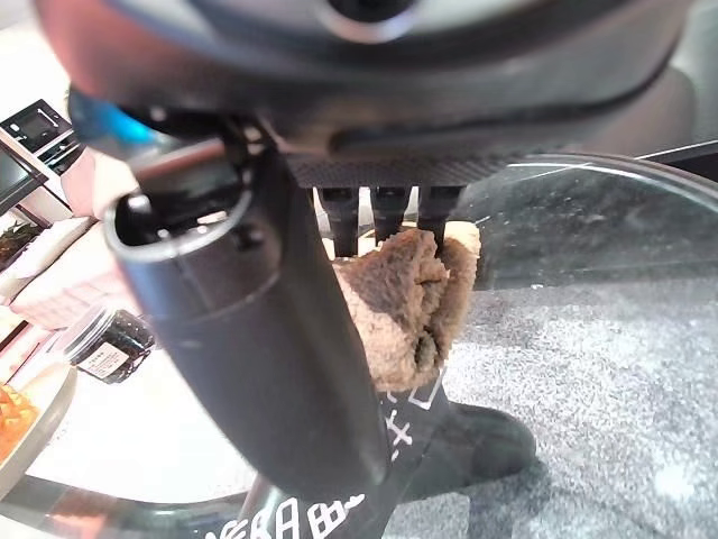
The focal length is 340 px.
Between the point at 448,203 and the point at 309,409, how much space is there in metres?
0.081

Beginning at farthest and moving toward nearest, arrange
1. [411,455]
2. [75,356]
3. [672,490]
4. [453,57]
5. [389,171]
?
[75,356] > [411,455] > [672,490] > [389,171] > [453,57]

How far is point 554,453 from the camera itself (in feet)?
0.390

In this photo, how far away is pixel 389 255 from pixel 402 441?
0.085m

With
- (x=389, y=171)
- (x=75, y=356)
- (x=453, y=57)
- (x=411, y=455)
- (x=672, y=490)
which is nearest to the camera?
(x=453, y=57)

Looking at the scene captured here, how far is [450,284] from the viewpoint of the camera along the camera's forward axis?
0.406ft

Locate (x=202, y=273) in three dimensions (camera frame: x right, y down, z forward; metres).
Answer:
(-0.024, -0.001, 0.051)

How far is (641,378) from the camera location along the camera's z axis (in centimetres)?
11.8

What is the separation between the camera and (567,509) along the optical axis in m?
0.108

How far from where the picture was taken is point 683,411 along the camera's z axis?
0.349 feet

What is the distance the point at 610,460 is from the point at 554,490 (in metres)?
0.020

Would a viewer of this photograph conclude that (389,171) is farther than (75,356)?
No

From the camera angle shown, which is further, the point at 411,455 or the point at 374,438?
the point at 411,455

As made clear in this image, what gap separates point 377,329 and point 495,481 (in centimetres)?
7.5

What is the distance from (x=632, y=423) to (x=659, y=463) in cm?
1.3

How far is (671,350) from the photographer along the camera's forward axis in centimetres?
11.8

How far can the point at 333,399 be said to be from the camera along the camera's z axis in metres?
0.073

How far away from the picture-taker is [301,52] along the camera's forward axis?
0.042 meters

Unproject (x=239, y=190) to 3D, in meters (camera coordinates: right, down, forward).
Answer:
(-0.019, -0.014, 0.054)

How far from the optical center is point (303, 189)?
0.064 metres

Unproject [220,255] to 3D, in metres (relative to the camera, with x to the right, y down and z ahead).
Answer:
(-0.021, -0.004, 0.051)

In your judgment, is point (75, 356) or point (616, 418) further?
point (75, 356)
